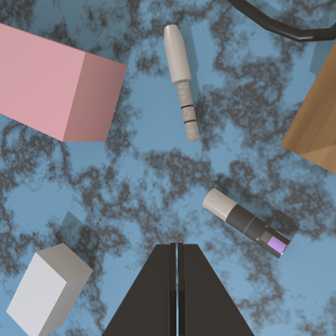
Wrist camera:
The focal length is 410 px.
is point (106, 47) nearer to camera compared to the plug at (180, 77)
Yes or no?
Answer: No
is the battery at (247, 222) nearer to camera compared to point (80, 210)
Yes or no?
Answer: Yes
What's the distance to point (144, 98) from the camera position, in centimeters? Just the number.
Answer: 21.8
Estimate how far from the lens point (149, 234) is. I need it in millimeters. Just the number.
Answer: 222
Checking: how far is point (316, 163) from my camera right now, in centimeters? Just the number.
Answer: 15.0
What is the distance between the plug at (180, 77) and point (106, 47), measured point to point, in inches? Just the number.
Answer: 2.2
